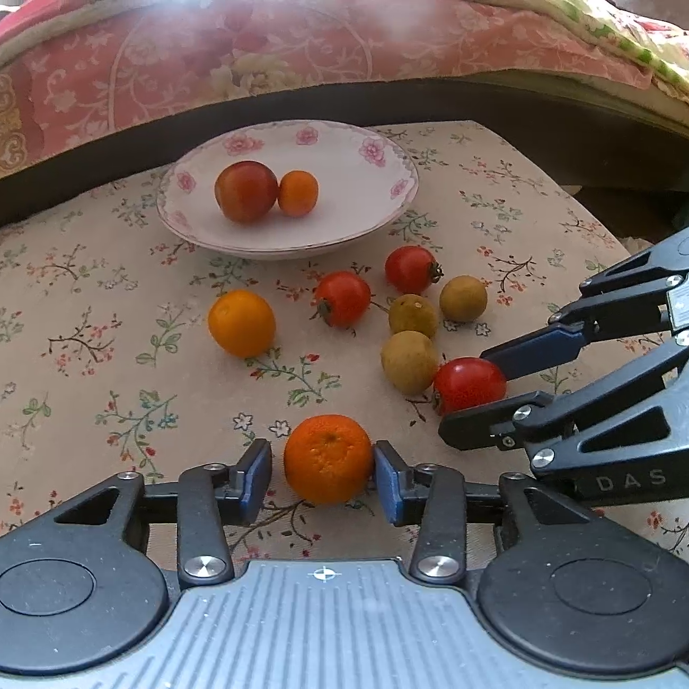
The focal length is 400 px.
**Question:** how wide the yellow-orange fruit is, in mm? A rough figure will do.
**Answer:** 33 millimeters

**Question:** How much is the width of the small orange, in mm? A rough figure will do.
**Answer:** 25 millimeters

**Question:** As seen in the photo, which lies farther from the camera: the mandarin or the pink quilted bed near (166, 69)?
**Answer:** the pink quilted bed

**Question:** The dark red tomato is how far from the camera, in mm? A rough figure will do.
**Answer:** 232 millimeters

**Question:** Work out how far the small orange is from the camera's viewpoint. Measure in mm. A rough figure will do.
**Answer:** 239 millimeters

